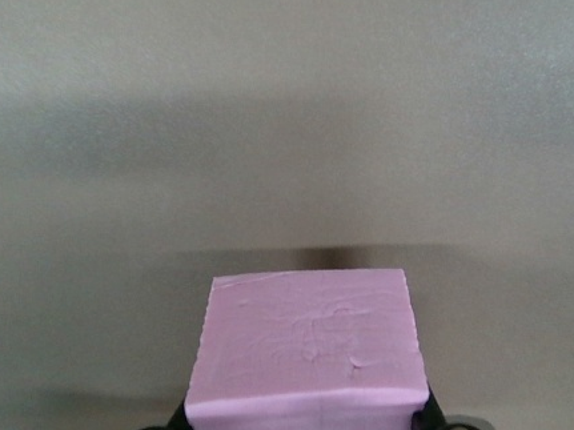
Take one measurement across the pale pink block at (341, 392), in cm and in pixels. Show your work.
Real size ≈ 6.1 cm
Edges: (188, 392), (428, 392)
Size in the image = 428 − 188 = 240 px
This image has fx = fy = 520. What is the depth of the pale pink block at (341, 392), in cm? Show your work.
Depth = focal length × real size ÷ size in the image = 520 × 6.1 ÷ 240 = 13.2 cm
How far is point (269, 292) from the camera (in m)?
0.165
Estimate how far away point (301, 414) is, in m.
0.129
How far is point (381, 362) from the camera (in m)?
0.136
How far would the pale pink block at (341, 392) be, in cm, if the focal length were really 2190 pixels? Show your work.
Depth = focal length × real size ÷ size in the image = 2190 × 6.1 ÷ 240 = 55.7 cm
